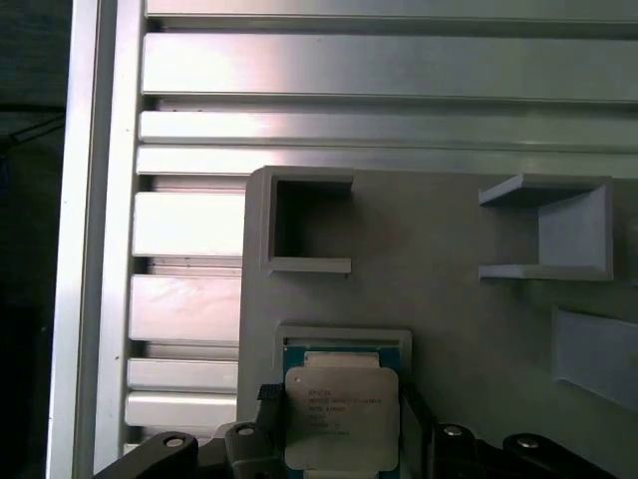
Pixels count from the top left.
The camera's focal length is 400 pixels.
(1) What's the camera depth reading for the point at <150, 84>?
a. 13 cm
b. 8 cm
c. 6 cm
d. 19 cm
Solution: d
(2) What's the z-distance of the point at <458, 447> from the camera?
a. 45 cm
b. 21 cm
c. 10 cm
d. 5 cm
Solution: c
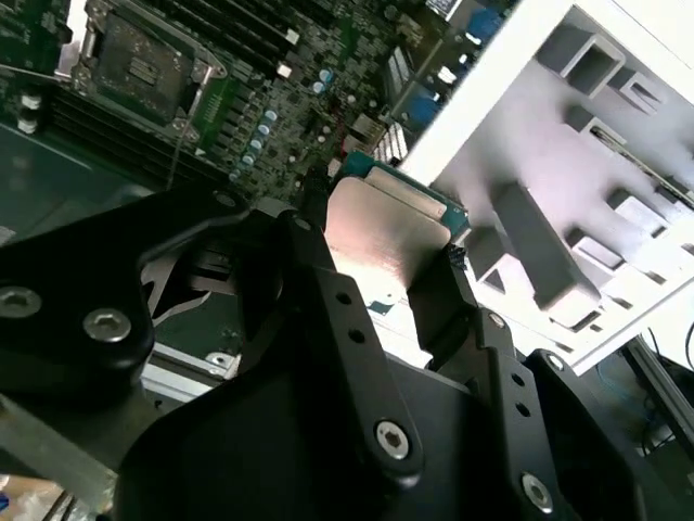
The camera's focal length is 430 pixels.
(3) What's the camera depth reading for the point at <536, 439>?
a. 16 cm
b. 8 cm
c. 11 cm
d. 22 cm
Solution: b
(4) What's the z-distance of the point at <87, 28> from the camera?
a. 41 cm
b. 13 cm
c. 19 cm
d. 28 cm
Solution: d
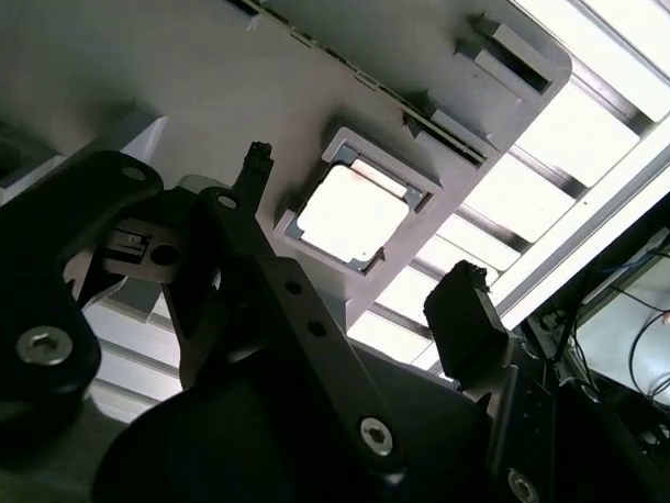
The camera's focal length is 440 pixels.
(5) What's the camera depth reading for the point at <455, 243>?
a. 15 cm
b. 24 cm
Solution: b
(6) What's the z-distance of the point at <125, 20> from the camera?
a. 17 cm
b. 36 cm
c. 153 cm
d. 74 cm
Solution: a
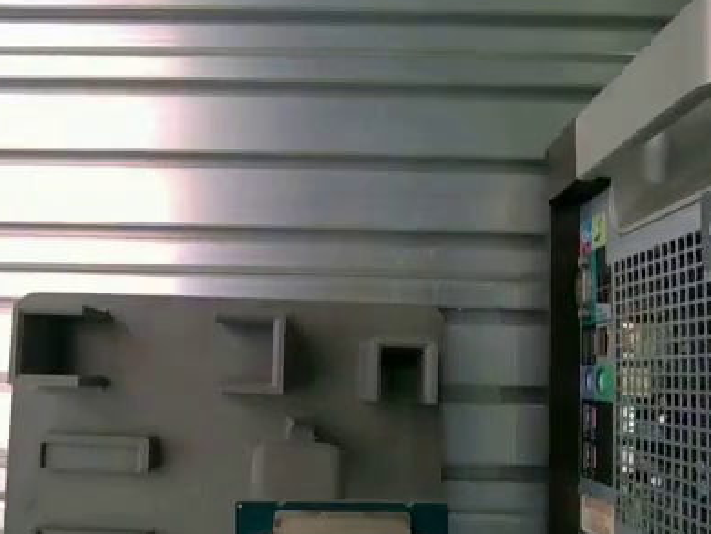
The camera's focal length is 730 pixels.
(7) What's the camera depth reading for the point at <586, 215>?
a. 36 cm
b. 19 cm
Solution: a
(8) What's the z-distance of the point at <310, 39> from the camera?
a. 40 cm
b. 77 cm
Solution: a
